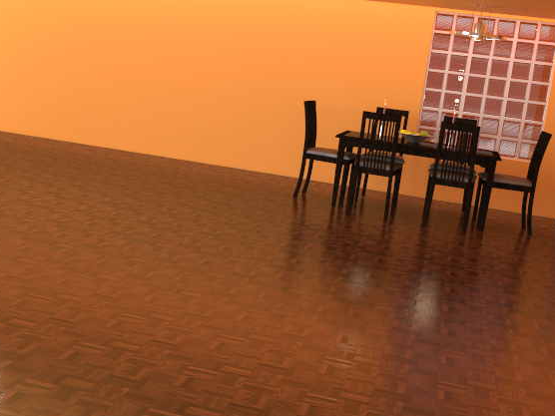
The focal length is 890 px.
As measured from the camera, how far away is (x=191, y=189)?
23.2 ft

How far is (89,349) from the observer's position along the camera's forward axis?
3137 mm

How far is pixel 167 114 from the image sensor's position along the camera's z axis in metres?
8.79

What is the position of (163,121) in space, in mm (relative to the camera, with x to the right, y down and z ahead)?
(-1148, -873, 8813)

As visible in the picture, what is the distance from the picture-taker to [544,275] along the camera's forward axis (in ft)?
18.4

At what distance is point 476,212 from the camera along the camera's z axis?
7.41 metres

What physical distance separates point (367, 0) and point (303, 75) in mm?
1003

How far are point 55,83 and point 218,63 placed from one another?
5.79 feet

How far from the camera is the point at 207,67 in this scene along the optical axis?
8.65m

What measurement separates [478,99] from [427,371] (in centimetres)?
516

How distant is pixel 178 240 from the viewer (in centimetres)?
511

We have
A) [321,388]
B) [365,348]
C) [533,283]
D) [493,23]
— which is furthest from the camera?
[493,23]

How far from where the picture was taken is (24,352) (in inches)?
118

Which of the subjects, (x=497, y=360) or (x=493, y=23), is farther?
(x=493, y=23)

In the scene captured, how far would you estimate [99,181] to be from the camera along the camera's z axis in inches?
269

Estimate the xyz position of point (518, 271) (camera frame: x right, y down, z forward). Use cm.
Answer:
(147, 39, 561)

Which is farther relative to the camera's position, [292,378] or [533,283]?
[533,283]

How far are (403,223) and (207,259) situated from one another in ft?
8.02

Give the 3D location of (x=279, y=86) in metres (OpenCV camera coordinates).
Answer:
(0.02, -1.18, 8.54)

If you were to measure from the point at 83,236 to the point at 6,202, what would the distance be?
3.07ft

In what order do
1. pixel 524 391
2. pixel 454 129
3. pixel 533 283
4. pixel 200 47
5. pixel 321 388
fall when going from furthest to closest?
1. pixel 200 47
2. pixel 454 129
3. pixel 533 283
4. pixel 524 391
5. pixel 321 388

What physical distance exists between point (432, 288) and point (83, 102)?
5209 mm

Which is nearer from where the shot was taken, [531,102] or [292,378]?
[292,378]
